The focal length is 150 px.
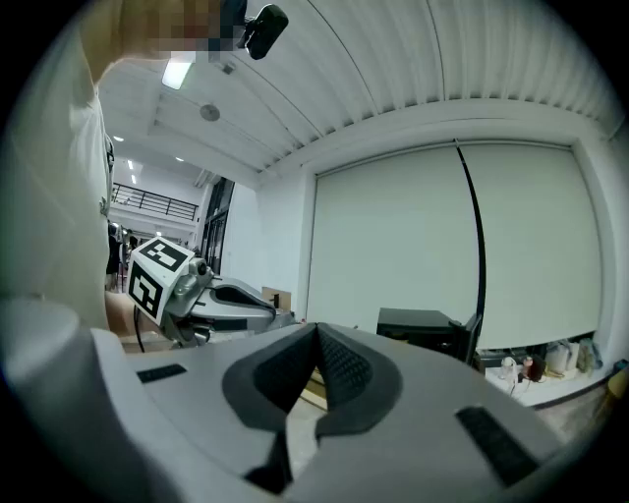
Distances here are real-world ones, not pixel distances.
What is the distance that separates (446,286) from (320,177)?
6.522 feet

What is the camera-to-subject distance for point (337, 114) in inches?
53.61

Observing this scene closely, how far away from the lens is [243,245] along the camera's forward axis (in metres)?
2.571

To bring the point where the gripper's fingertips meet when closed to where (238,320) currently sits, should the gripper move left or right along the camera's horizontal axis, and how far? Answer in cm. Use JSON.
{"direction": "left", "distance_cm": 8.6}

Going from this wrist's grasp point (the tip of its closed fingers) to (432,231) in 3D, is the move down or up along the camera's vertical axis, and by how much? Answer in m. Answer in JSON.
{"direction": "up", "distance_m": 0.234}

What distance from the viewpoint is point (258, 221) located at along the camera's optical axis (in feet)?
7.785

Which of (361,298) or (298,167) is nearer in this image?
(361,298)

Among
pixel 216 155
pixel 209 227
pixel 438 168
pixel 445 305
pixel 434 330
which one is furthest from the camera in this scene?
pixel 209 227

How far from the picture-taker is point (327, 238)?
178.4 centimetres

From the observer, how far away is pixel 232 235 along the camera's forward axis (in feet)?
9.647

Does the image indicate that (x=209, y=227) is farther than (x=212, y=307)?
Yes

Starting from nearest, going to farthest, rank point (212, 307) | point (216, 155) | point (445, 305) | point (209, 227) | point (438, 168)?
point (212, 307) → point (445, 305) → point (438, 168) → point (216, 155) → point (209, 227)

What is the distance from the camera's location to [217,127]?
4.715ft

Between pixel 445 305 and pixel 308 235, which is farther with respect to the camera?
pixel 308 235

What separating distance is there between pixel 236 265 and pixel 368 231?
7.936 feet

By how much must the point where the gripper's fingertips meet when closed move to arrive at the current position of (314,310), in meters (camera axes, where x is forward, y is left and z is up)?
(1.620, 0.020, -0.675)

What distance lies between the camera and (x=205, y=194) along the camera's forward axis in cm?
574.6

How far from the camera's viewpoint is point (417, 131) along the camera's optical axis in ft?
3.628

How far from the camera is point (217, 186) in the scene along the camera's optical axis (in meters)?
5.690

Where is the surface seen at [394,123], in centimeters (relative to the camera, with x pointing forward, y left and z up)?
(121.1, -84.3, 139.4)

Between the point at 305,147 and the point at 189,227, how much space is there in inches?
273.46

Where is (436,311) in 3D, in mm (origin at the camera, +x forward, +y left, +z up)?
(751, -756, -386)

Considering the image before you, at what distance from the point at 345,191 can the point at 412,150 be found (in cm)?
91.8

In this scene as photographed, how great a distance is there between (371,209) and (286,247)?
1120 mm

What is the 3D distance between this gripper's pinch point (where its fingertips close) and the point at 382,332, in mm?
659

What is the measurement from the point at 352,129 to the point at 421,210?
124.9cm

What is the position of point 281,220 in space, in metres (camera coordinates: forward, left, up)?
(2.031, 0.501, 0.428)
